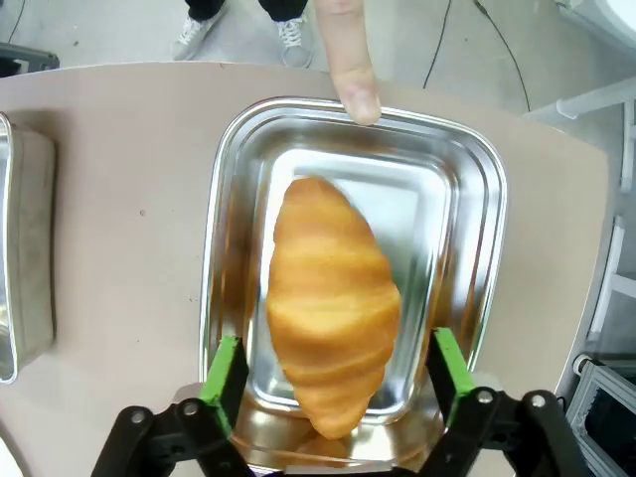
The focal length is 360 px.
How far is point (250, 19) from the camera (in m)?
1.011
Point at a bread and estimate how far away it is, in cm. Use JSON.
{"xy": [334, 308], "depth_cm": 15.4}
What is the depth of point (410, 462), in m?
0.170
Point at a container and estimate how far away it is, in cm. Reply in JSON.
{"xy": [475, 199], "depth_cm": 16.2}
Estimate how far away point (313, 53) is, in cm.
102.3
